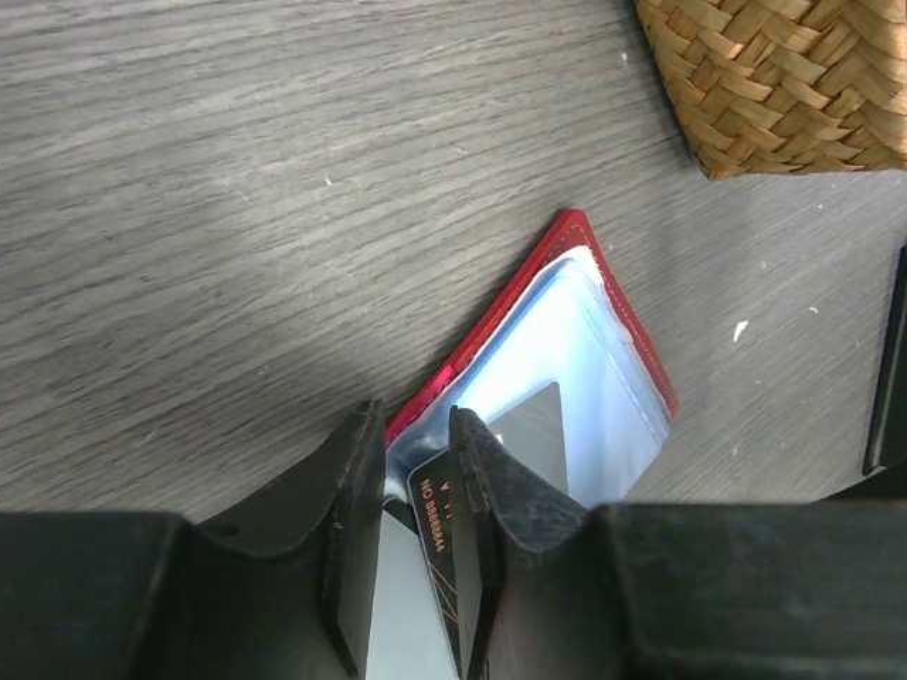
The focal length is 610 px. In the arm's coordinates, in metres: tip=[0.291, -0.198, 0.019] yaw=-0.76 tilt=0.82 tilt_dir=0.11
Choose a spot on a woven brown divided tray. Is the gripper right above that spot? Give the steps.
Woven brown divided tray: pixel (822, 85)
Going straight down, the gripper lands at: (398, 409)
Error right in the image ≈ 0.088 m
Error up in the image ≈ 0.078 m
Image right, in the arm's axes = (cos(yaw), sin(yaw)) = (cos(-0.76), sin(-0.76)) = (0.725, -0.689)
Image up, in the arm's axes = (-sin(yaw), cos(yaw)) = (0.689, 0.725)
Move = error right × image right + error up × image up = 0.088 × (0.725, -0.689) + 0.078 × (0.689, 0.725) = (0.118, -0.004) m
Goal = tip + move = (0.291, -0.198) + (0.118, -0.004) = (0.409, -0.202) m
Length of the move = √(0.118² + (-0.004)²) = 0.118 m
Lined up (within 0.02 m)? 0.118 ≥ 0.02, so no
